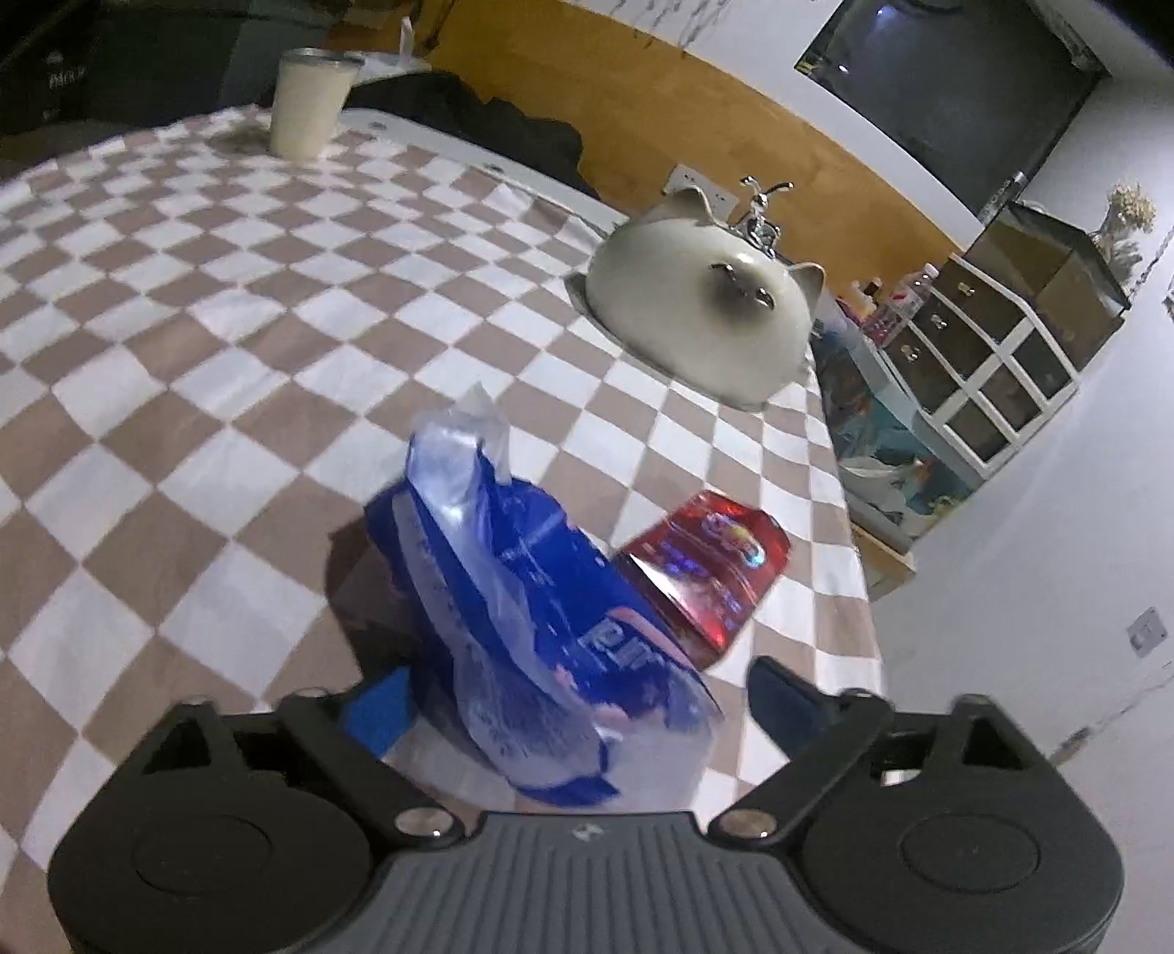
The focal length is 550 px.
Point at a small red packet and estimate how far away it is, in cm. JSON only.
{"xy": [704, 579], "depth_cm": 20.5}
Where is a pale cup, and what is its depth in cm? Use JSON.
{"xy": [312, 102], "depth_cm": 32.1}
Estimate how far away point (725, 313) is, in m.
0.34
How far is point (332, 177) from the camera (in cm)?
35.4
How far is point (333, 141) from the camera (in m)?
0.40
